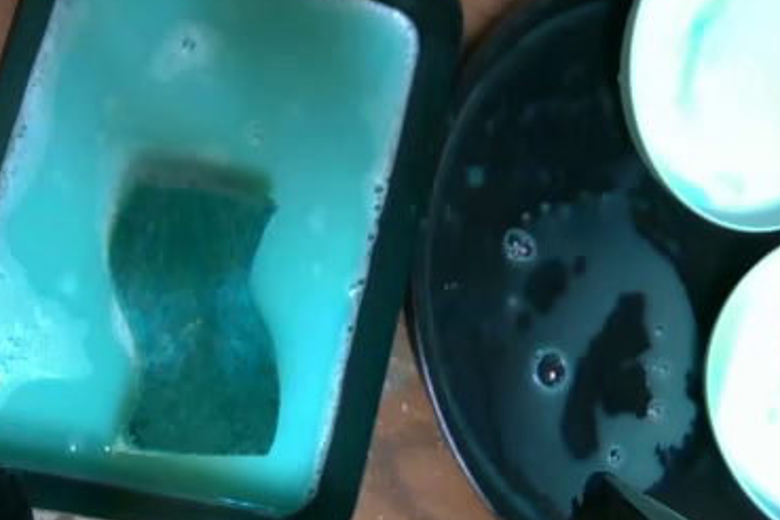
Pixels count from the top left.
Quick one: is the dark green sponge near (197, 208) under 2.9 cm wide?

no

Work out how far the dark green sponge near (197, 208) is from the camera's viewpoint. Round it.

~0.30 m

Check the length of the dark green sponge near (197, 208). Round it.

~0.13 m

